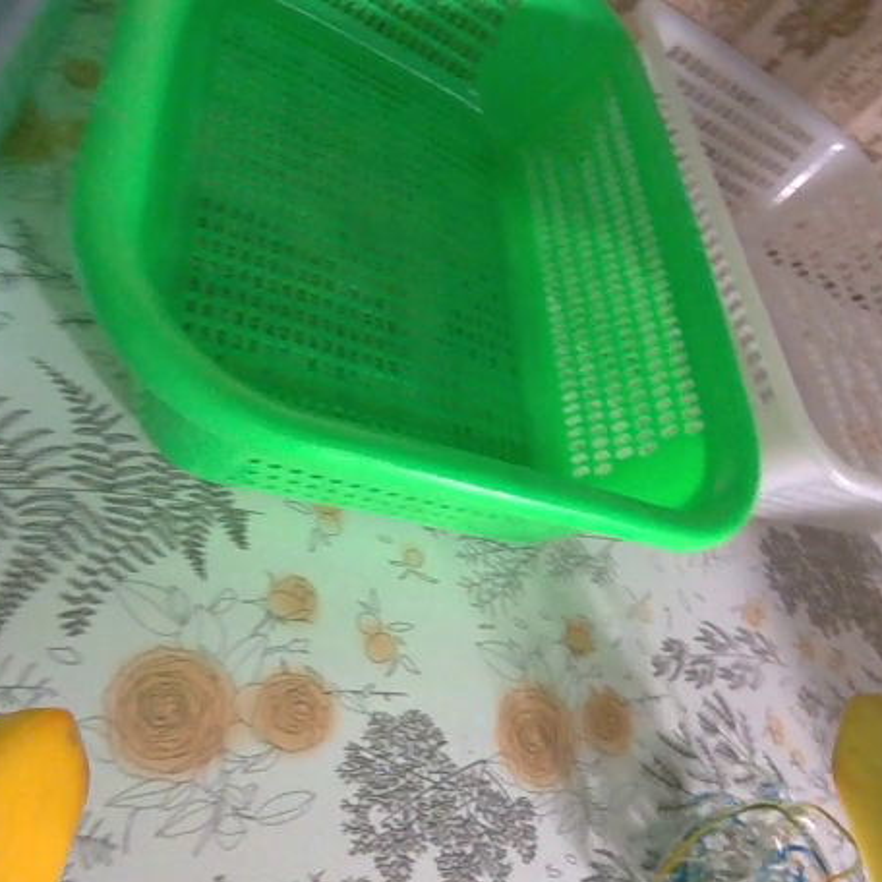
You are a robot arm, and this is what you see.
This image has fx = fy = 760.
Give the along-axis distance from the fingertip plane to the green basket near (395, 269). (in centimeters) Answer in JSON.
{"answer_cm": 31.6}
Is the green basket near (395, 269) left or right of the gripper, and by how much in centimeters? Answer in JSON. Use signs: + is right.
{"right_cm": -2.7}
